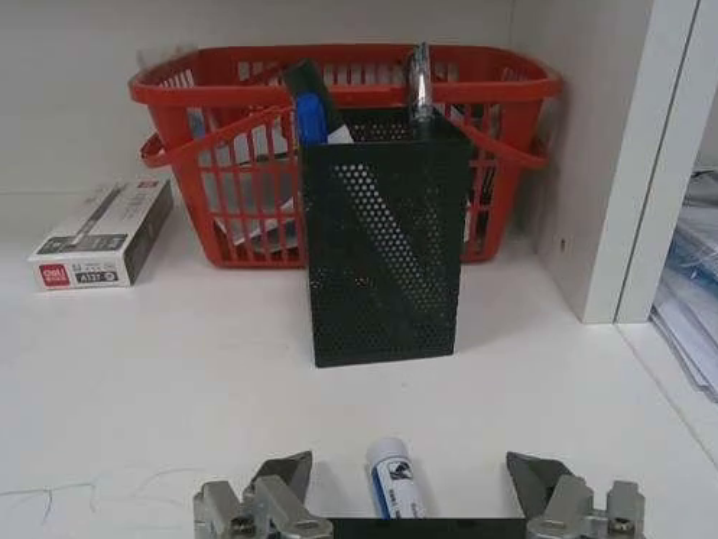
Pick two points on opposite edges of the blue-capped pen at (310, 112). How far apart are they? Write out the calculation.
True span ≈ 1.9 cm
Edge pixels: (308, 92), (314, 144)
Span in pixels = √((314 − 308)² + (144 − 92)²) = 52 px
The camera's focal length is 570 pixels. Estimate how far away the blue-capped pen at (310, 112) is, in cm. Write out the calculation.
Distance = focal length × true span ÷ span in pixels = 570 × 1.9 ÷ 52 = 20.8 cm
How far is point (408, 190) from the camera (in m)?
0.24
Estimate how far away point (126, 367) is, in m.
0.28
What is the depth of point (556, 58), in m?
0.34
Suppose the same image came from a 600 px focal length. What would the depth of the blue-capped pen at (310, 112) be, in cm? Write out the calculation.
Distance = focal length × true span ÷ span in pixels = 600 × 1.9 ÷ 52 = 21.9 cm
